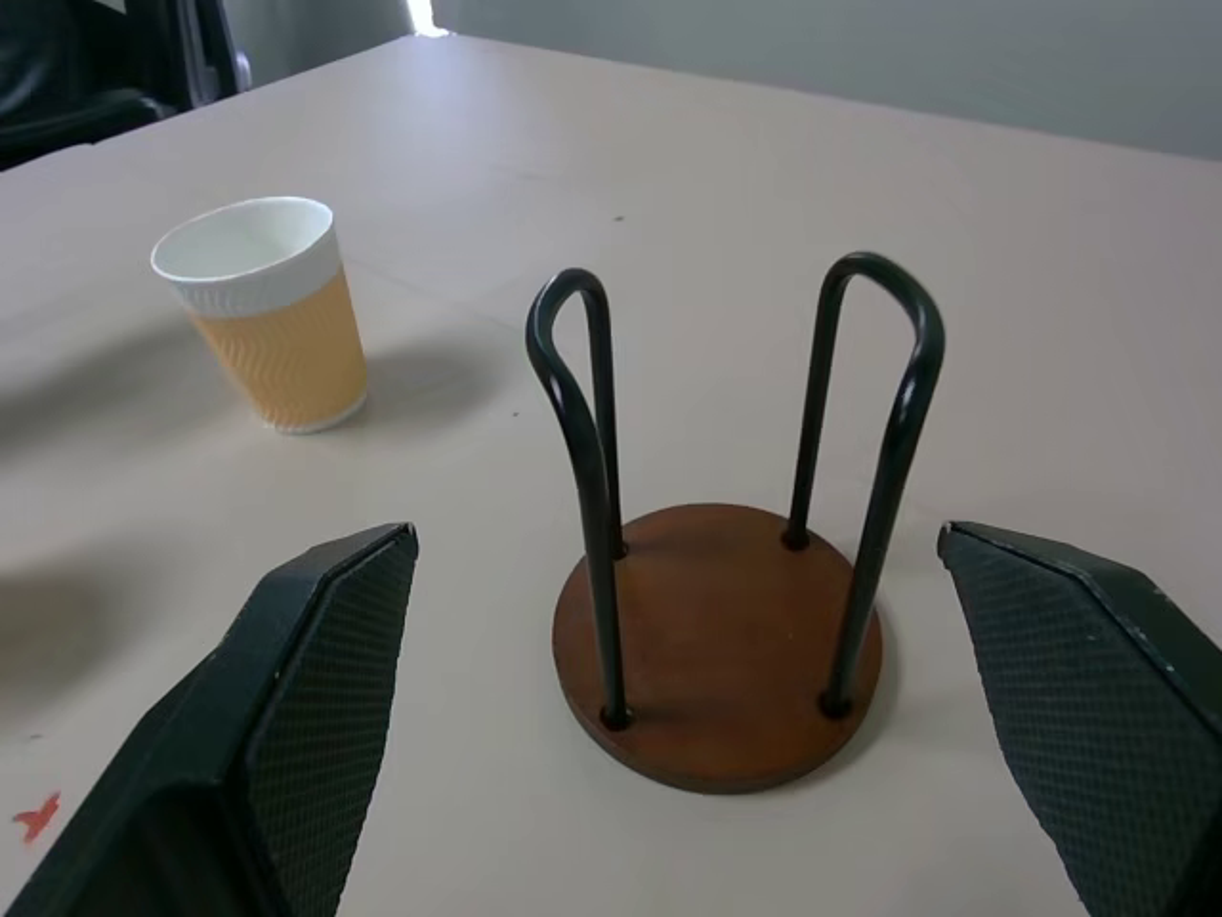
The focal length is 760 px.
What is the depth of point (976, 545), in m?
0.096
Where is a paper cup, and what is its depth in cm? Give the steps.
Pixel: (302, 329)
Edge pixels: (235, 205), (284, 433)
Size in the image = √((284 - 235)² + (433 - 205)²) = 233 px
Physical size ≈ 10.3 cm
Distance from the camera = focal length × physical size / size in the image = 760 × 10.3 / 233 = 33.6 cm
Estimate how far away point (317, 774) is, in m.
0.068
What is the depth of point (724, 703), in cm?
22.4
